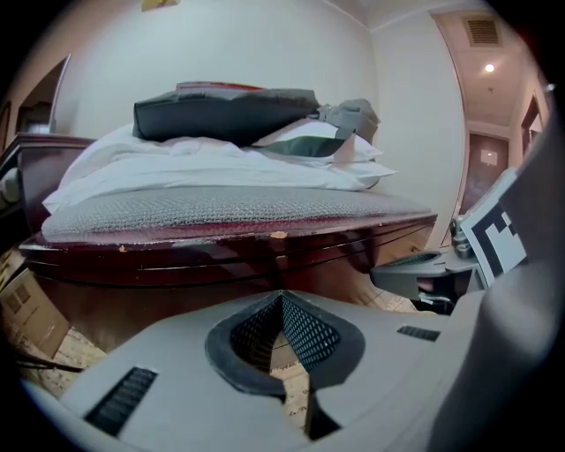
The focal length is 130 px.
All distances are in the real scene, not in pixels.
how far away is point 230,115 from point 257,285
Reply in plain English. Point 230,115 lies at a distance from point 257,285 of about 30.4 cm.
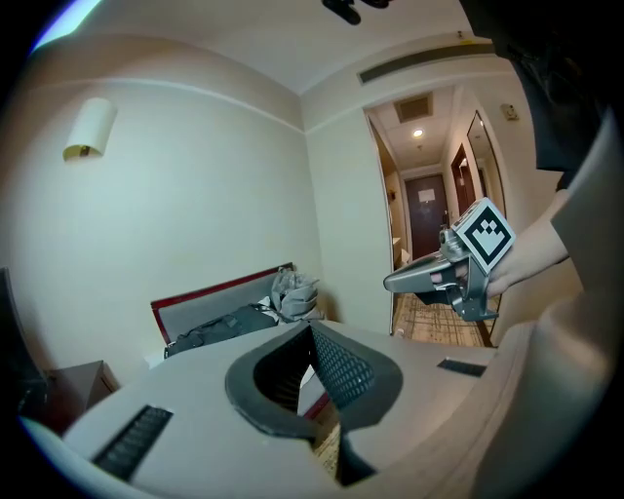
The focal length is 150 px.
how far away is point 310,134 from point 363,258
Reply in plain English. Point 310,134 lies at a distance from point 363,258 of about 135.2 cm.
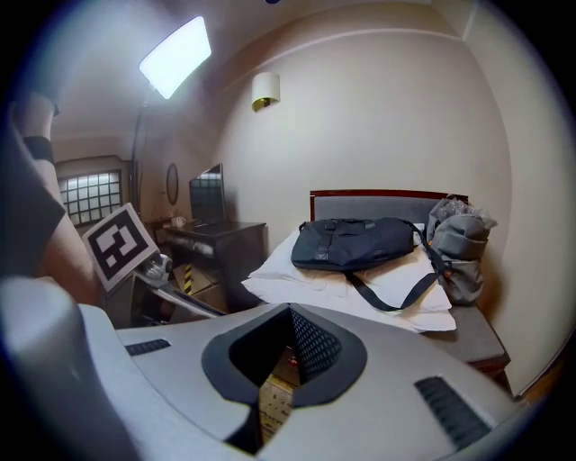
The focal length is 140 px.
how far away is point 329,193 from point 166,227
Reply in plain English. Point 329,193 lies at a distance from point 166,227 of about 161.1 cm.
